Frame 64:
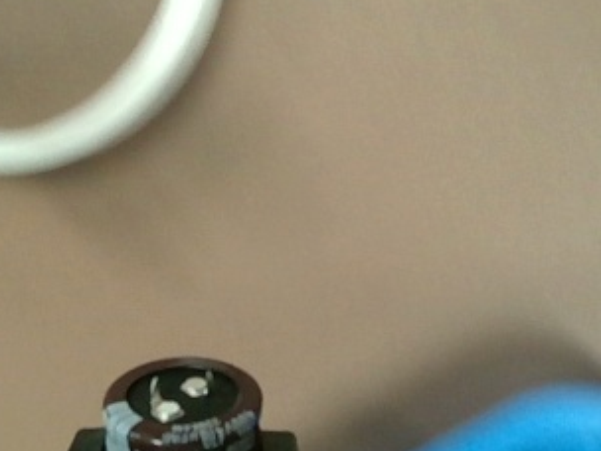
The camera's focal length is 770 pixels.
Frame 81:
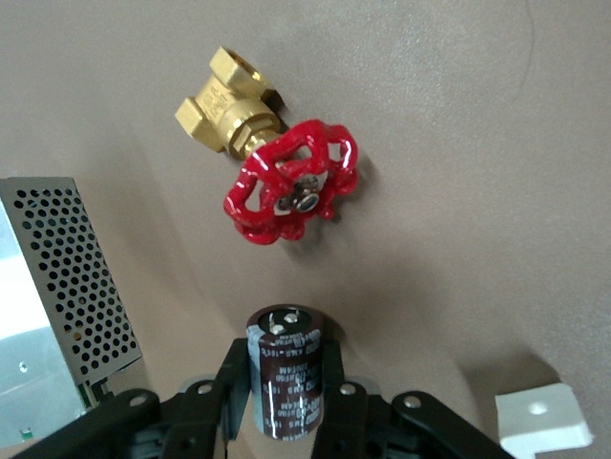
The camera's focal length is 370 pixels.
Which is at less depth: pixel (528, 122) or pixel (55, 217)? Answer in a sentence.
Pixel (528, 122) is the nearer one.

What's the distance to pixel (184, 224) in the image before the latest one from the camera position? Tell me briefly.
Close to 280 millimeters.

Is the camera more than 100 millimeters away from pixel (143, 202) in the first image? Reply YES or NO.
YES

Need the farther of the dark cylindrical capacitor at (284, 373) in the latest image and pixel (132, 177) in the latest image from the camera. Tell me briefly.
Looks like pixel (132, 177) in the latest image.

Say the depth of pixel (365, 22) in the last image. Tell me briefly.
About 138 millimeters from the camera.

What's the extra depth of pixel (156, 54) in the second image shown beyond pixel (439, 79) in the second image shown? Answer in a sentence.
I'd say 40 millimeters.

